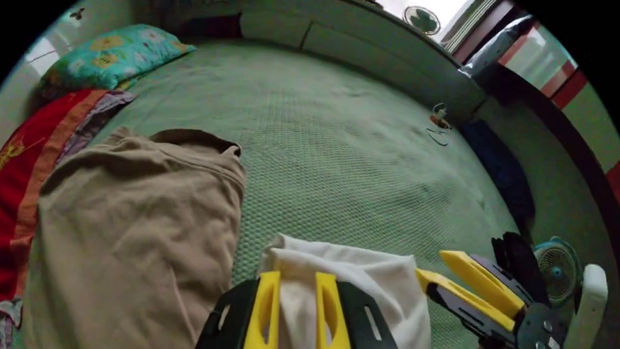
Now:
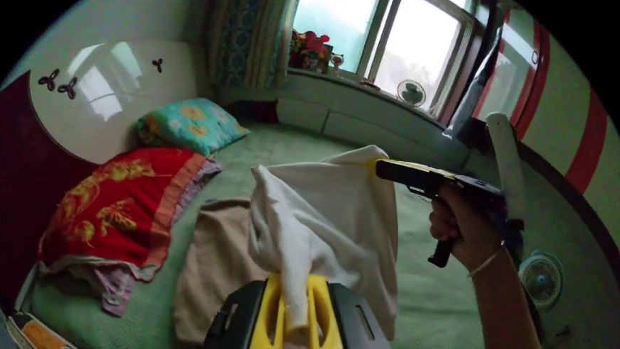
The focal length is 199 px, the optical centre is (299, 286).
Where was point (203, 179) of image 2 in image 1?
[93, 122]
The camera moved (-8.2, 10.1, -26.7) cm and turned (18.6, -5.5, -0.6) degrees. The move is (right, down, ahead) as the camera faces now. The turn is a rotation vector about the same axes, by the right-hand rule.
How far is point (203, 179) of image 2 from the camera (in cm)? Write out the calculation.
Match in image 1: (93, 122)
Lens distortion: too large to triangulate
Depth ≈ 60.4 cm
